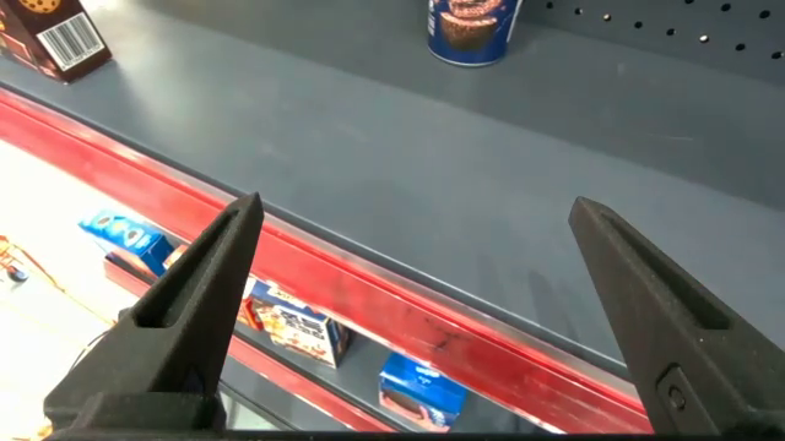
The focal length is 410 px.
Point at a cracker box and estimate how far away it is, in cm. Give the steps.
Pixel: (421, 393)
Endpoints: (380, 372), (458, 415)
Apparent span = √((458 - 380)² + (415 - 372)²) = 89 px
True span ≈ 9.6 cm
Distance = focal length · true span / apparent span = 410 · 9.6 / 89 = 44.2 cm
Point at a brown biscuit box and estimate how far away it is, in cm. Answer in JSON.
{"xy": [50, 38], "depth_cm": 28.2}
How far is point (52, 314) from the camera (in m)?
1.206
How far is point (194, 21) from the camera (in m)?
0.367
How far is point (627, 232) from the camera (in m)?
0.102
